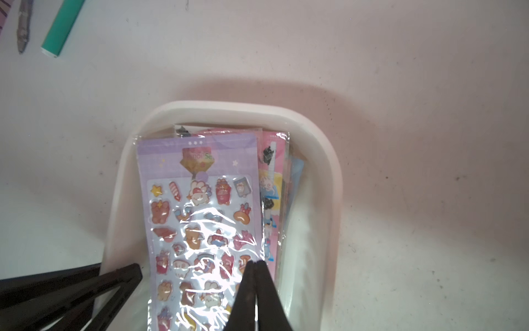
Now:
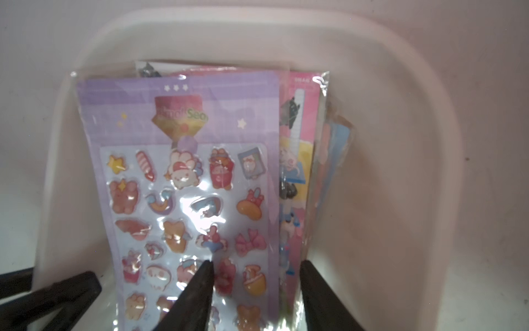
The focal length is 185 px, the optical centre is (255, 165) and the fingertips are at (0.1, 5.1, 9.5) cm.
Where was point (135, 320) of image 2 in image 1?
[164, 301]
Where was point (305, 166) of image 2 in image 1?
[278, 188]
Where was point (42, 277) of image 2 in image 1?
[108, 265]
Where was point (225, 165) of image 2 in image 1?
[226, 188]
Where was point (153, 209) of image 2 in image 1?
[178, 220]
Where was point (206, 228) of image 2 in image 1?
[214, 231]
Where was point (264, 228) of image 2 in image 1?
[251, 230]
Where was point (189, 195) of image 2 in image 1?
[202, 209]
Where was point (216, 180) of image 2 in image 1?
[220, 199]
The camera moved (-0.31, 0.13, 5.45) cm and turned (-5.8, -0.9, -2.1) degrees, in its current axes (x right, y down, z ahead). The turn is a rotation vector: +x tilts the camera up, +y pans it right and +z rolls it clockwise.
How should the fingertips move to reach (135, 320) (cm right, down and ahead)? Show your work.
Match in image 1: (164, 301)
Lens distortion: small
Corrected for the turn = (164, 301) rotated by (5.8, 0.9, 2.1) degrees = (169, 270)
Disparity in y = 270 − 320 = -50 px
Pixels from centre = 270 − 165 = 105 px
Depth = (focal length × move down − pixels from centre × move ahead) / disparity = (185 × 0.13 − 105 × 5.45) / (-50) = (24.05 − 572.25) / (-50) = -548.2 / (-50) = 11.0 cm
Right of the camera ≈ -7.1 cm
Down from the camera ≈ 8.6 cm
Offset = (right, down, depth) − fingertips = (-7.1, 8.6, 11.0) − (0.1, 5.1, 9.5) = (-7.2, 3.5, 1.5) cm
Between the fingers? no
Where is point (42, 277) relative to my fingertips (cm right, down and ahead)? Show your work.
Match in image 1: (108, 265)
Lens distortion: small
Corrected for the turn = (108, 265) rotated by (5.8, 0.9, 2.1) degrees = (116, 236)
Disparity in x = 116 − 42 = 74 px
Pixels from centre = 116 − 255 = -139 px
Depth = (focal length × move right − pixels from centre × move ahead) / disparity = (185 × (-0.31) − (-139) × 5.45) / 74 = (-57.35 − (-757.55)) / 74 = 700.2 / 74 = 9.5 cm
Right of the camera ≈ -10.9 cm
Down from the camera ≈ 5.4 cm
Offset = (right, down, depth) − fingertips = (-10.9, 5.4, 9.5) − (0.1, 5.1, 9.5) = (-11.0, 0.3, 0.0) cm
Between the fingers? no
